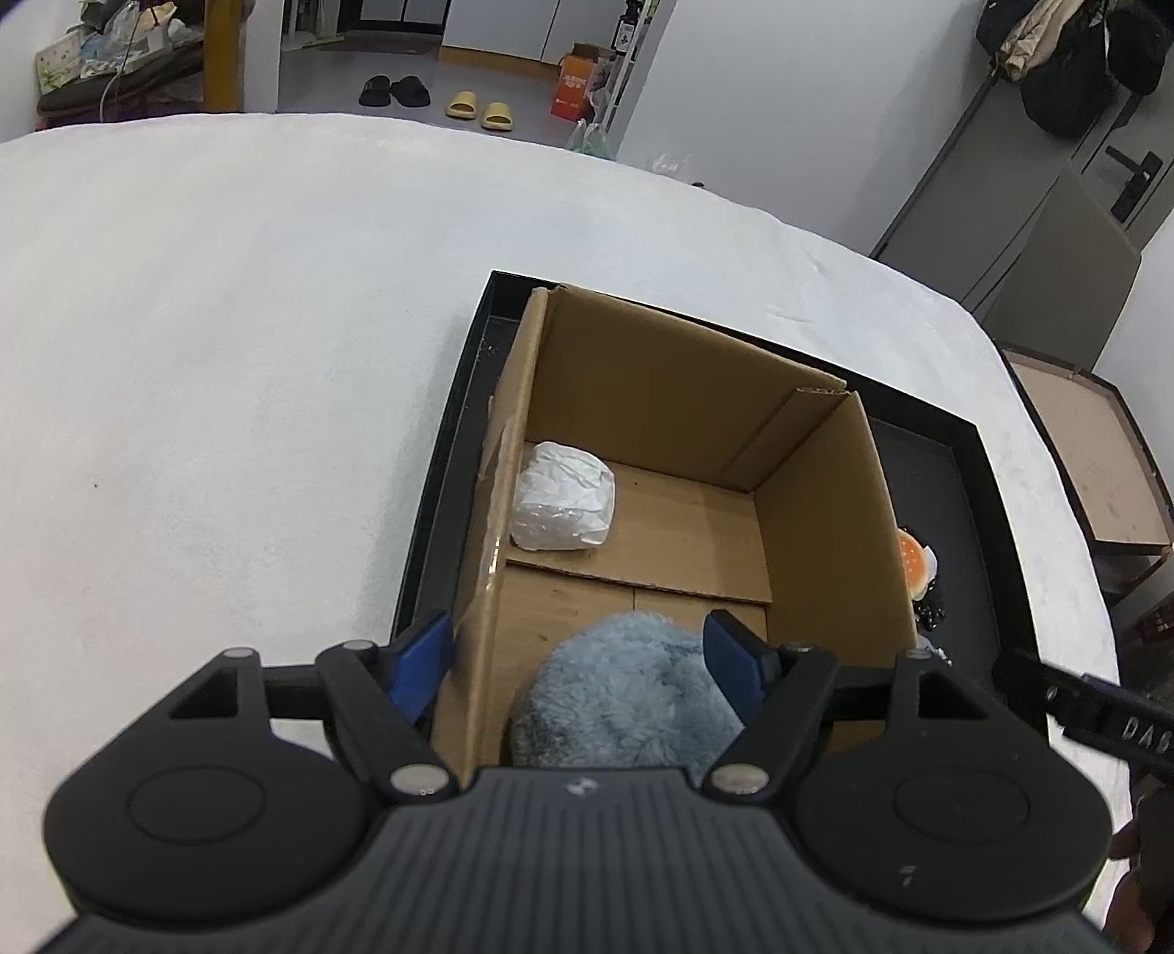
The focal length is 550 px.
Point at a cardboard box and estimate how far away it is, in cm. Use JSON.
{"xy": [752, 498], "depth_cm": 29.1}
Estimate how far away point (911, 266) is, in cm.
132.7
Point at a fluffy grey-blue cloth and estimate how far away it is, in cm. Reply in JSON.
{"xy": [625, 693], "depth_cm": 15.1}
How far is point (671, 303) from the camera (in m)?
0.406
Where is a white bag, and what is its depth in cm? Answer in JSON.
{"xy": [564, 501], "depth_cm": 22.4}
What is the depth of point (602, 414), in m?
0.253
